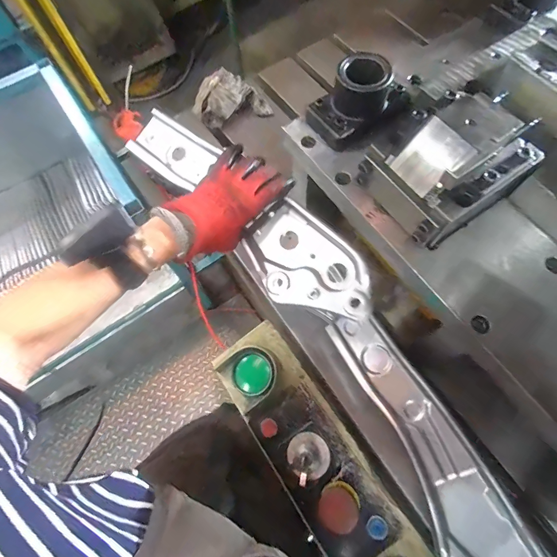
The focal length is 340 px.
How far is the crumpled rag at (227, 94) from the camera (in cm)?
79.7
